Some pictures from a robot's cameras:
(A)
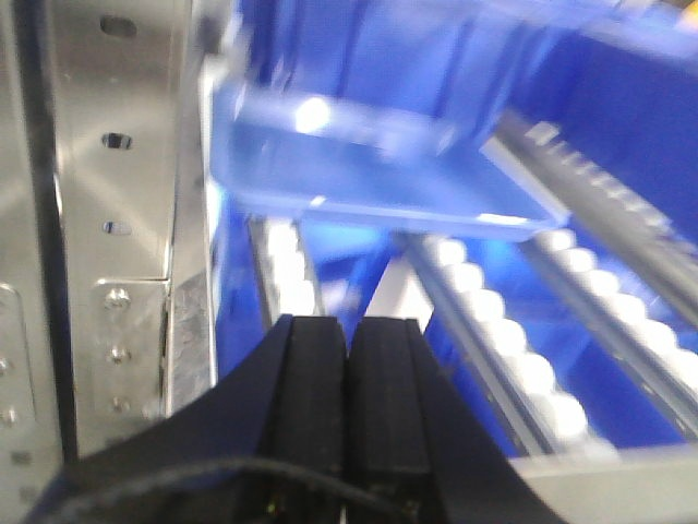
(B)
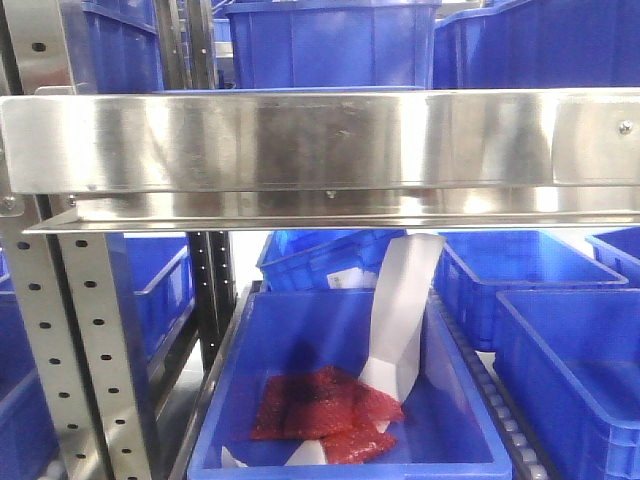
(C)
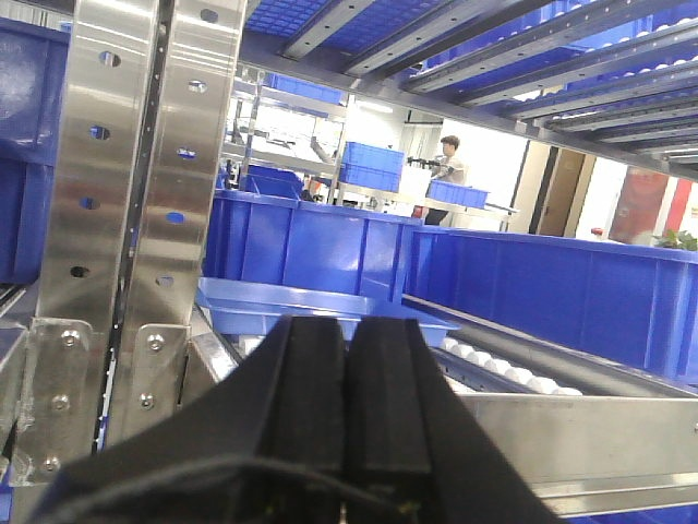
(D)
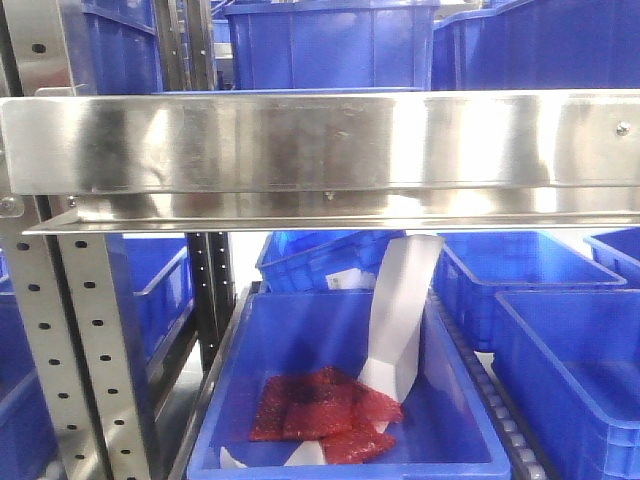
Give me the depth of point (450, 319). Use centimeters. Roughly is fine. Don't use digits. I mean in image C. Eighty-nine centimetres
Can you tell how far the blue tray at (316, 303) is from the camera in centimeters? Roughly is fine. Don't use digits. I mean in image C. Eighty-two centimetres
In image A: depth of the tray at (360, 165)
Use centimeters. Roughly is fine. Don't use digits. Fifty-seven centimetres
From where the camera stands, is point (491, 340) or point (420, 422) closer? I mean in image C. Point (420, 422)
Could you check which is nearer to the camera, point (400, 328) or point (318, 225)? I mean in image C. Point (400, 328)
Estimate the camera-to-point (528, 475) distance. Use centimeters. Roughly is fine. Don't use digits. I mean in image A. Twenty-four centimetres
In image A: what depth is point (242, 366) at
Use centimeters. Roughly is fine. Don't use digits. Ten centimetres
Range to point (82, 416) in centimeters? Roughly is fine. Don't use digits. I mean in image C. Forty-one centimetres
